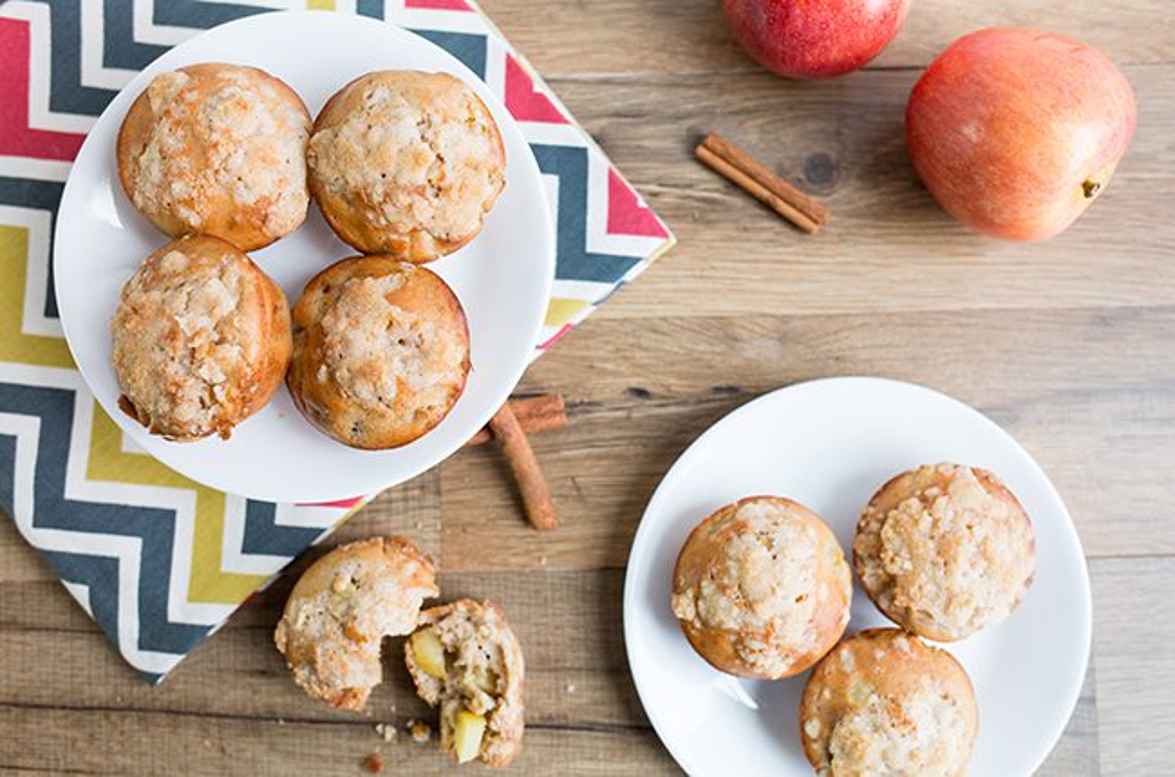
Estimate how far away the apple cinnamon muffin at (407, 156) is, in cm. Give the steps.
Edges: (307, 167), (507, 167)
Actual span: about 7.3 cm
Span in the image = 507 - 307 = 200 px
Focal length: about 1820 px
Depth = focal length * actual span / span in the image = 1820 * 7.3 / 200 = 66.4 cm
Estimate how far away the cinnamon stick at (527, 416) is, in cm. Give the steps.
Edges: (470, 439), (567, 419)
Actual span: about 4.1 cm
Span in the image = sqrt((567 - 470)^2 + (439 - 419)^2) = 99 px
Depth = focal length * actual span / span in the image = 1820 * 4.1 / 99 = 75.4 cm
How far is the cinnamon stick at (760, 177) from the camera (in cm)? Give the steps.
Edges: (698, 140), (823, 226)
Actual span: about 6.4 cm
Span in the image = sqrt((823 - 698)^2 + (226 - 140)^2) = 152 px
Depth = focal length * actual span / span in the image = 1820 * 6.4 / 152 = 76.6 cm
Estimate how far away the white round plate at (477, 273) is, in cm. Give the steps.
Edges: (53, 254), (553, 254)
Actual span: about 19.3 cm
Span in the image = 553 - 53 = 500 px
Depth = focal length * actual span / span in the image = 1820 * 19.3 / 500 = 70.3 cm
